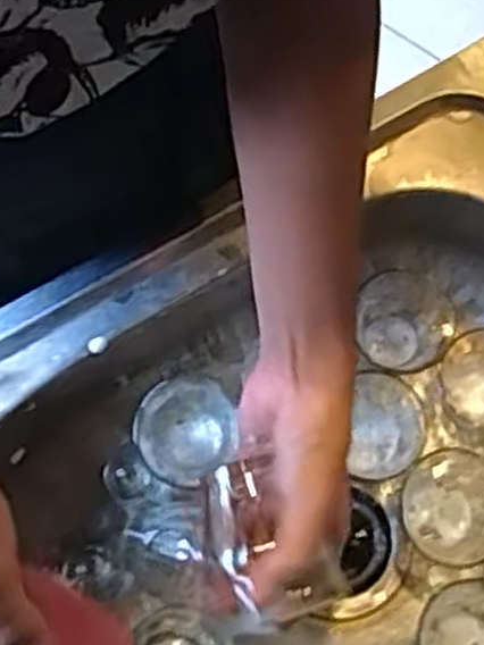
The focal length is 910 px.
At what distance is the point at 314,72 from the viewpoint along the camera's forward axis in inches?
16.70

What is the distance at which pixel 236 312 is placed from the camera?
717 millimetres

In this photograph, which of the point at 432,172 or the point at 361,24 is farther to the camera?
the point at 432,172

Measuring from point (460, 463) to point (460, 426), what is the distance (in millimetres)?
46

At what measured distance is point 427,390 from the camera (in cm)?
67.5

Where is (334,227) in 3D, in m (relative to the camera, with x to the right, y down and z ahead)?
(0.048, -0.049, 0.467)

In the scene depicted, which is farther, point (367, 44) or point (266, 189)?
point (266, 189)

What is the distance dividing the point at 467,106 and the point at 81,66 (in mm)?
344

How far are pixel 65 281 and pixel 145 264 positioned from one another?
0.055 metres

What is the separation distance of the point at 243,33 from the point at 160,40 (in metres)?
0.043

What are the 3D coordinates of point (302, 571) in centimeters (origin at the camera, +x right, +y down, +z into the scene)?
(3.3, 13.1, 50.2)

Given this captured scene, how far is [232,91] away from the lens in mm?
454

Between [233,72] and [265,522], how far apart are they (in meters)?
0.245

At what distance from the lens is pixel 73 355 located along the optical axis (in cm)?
63.0

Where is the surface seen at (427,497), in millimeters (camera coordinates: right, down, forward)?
(141, 131, 697)

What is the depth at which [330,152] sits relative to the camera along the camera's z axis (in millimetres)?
449

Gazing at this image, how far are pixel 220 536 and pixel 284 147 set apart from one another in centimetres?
21.7

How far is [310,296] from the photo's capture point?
48.5 centimetres

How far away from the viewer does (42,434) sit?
0.687 meters

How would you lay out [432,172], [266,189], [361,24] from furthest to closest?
[432,172] → [266,189] → [361,24]

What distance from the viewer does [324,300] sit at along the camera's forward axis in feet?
1.585

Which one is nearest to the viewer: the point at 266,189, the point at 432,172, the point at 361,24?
the point at 361,24
